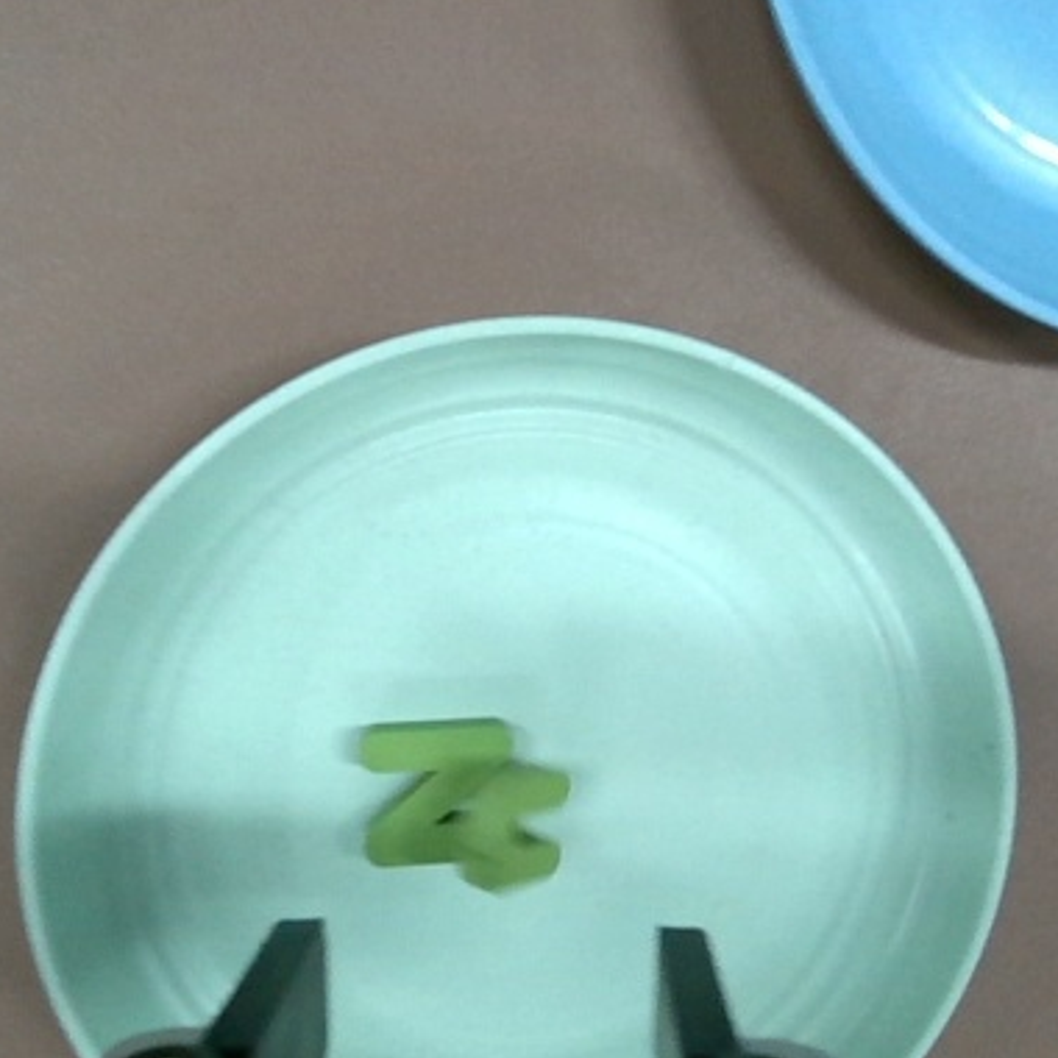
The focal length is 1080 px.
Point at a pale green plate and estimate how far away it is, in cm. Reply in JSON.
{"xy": [594, 535], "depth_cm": 22.6}
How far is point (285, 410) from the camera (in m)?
0.191
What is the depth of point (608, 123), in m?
0.217
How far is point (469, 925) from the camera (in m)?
0.236
